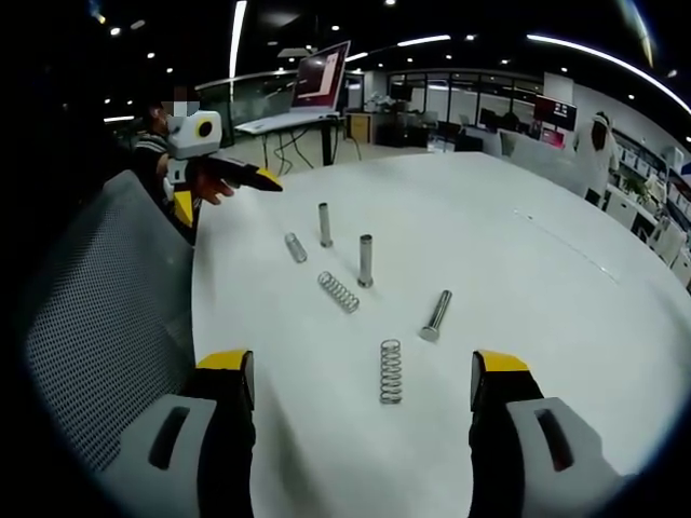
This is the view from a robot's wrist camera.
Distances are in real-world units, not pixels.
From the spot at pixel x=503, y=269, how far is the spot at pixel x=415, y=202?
21.8 cm
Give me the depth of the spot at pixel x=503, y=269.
25.3 cm
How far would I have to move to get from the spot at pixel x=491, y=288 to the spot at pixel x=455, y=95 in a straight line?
552.7 cm
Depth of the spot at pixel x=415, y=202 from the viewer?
41.8 cm
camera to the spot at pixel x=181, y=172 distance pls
20.5 cm
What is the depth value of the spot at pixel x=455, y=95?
382.6 cm
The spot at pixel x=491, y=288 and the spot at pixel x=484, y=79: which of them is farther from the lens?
the spot at pixel x=484, y=79
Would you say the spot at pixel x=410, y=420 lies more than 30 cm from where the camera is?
no
